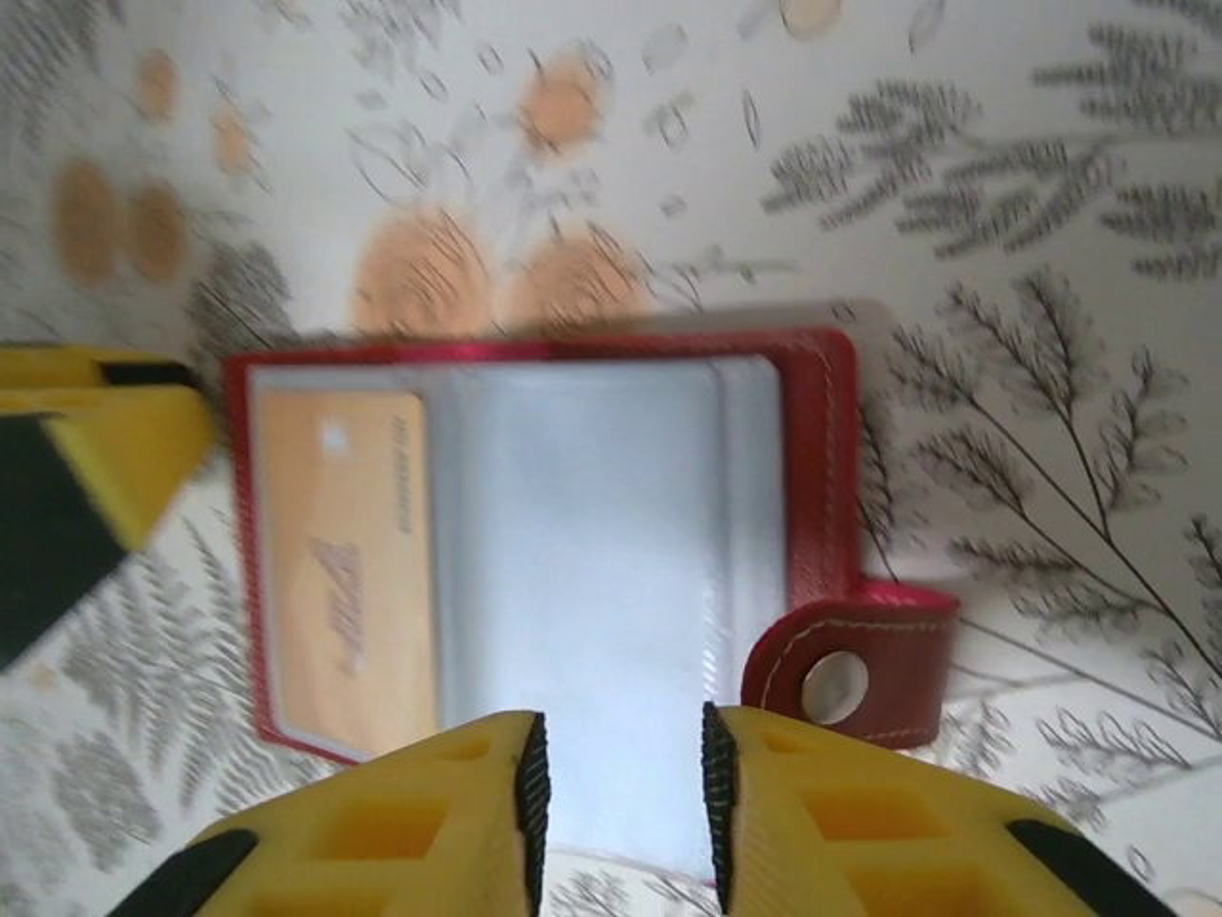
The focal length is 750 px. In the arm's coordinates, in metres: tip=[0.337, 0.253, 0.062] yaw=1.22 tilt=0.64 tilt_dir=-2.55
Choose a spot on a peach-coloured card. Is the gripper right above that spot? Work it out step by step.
Peach-coloured card: pixel (340, 467)
Going straight down, the gripper lands at: (746, 647)
Gap right in the image ≈ -0.097 m
Gap up in the image ≈ 0.029 m
Image right, in the arm's axes = (cos(yaw), sin(yaw)) = (cos(1.22), sin(1.22)) = (0.344, 0.939)
Image up, in the arm's axes = (-sin(yaw), cos(yaw)) = (-0.939, 0.344)
Move = gap right * image right + gap up * image up = -0.097 * (0.344, 0.939) + 0.029 * (-0.939, 0.344) = (-0.061, -0.081) m
New position = tip + move = (0.337, 0.253) + (-0.061, -0.081) = (0.276, 0.172) m
Length of the move = sqrt((-0.061)^2 + (-0.081)^2) = 0.101 m
Lined up (within 0.02 m)? 0.101 >= 0.02, so no
